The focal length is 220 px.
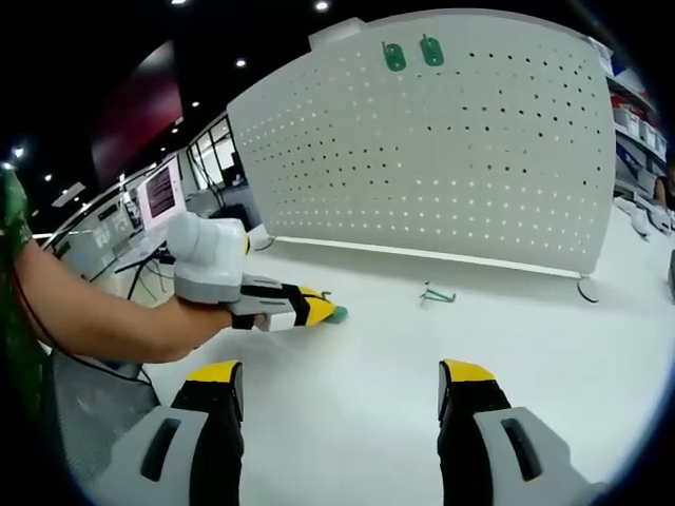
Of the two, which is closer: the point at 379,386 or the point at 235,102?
the point at 379,386

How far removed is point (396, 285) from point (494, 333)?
0.155 m

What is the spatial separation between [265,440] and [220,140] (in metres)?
5.948

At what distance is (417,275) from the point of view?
31.9 centimetres

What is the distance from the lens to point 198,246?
147 millimetres

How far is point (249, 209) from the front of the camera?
235.9 cm

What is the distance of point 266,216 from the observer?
1.725 feet

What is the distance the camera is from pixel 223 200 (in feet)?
8.293

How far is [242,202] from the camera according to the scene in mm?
2358

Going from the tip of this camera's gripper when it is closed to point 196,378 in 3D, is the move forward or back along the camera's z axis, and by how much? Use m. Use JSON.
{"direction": "back", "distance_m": 0.051}

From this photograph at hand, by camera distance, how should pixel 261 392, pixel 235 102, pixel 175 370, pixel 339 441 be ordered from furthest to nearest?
pixel 235 102 → pixel 175 370 → pixel 261 392 → pixel 339 441

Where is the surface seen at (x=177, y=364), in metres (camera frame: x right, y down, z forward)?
(-0.254, 0.161, 0.250)

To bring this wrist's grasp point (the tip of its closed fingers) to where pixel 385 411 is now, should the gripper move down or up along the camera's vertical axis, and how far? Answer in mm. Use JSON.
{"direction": "down", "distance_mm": 82}

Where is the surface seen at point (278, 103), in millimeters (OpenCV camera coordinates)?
(-113, -287, 322)

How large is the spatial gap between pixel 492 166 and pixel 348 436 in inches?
13.48

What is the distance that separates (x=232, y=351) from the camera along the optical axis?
263 millimetres

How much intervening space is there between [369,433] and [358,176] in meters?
0.342

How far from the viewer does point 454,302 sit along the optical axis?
10.11 inches

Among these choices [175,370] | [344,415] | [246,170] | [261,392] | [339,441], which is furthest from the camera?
[246,170]

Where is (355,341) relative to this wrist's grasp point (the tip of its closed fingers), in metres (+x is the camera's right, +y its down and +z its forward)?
(0.006, 0.038, 0.119)

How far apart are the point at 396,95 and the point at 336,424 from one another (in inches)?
15.18

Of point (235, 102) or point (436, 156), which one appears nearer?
point (436, 156)

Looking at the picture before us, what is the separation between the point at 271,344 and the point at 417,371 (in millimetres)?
181

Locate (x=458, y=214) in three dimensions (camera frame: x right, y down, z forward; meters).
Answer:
(0.169, -0.067, 0.286)

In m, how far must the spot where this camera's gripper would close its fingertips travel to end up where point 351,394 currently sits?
0.097

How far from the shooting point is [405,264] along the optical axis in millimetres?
351

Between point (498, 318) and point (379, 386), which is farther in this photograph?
point (498, 318)
